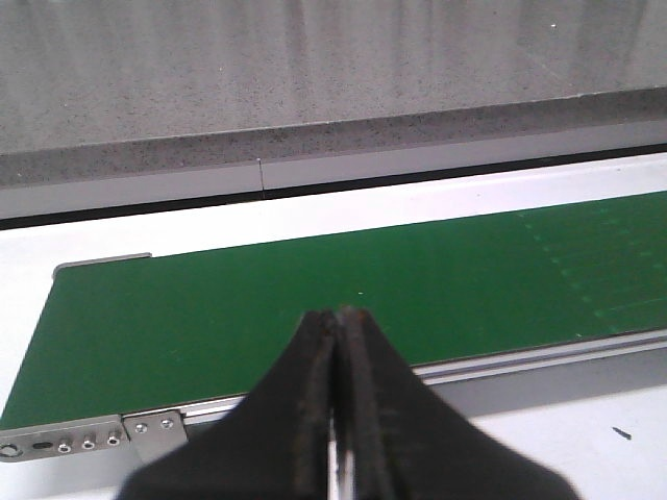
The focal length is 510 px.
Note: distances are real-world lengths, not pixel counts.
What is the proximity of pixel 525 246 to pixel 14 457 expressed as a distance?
0.393 m

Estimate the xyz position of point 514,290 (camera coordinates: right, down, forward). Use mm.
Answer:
(136, 48, 387)

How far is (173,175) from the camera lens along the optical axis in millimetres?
585

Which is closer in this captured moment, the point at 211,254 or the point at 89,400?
the point at 89,400

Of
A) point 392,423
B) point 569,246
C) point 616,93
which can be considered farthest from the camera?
point 616,93

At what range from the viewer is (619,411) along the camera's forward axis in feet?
1.243

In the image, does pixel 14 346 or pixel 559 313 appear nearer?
pixel 559 313

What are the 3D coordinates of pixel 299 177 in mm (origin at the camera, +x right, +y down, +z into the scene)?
(-42, -60, 615)

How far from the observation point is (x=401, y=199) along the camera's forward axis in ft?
1.994

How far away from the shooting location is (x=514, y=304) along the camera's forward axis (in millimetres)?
376

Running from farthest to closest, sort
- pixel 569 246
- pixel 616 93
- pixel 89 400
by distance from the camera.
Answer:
1. pixel 616 93
2. pixel 569 246
3. pixel 89 400

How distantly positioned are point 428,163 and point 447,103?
0.247ft

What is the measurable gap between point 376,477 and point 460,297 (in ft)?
1.087

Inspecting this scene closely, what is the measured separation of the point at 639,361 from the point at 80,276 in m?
0.455

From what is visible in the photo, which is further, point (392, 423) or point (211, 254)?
point (211, 254)

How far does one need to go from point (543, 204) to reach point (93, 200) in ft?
1.693

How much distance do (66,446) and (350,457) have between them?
290 mm

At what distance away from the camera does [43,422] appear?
31.3 centimetres

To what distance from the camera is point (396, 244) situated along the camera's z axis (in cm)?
43.7

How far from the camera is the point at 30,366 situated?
0.349 m

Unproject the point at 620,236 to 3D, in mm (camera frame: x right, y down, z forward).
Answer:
(239, 8, 431)

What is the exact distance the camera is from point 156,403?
321 mm

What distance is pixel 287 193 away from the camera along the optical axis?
24.63 inches
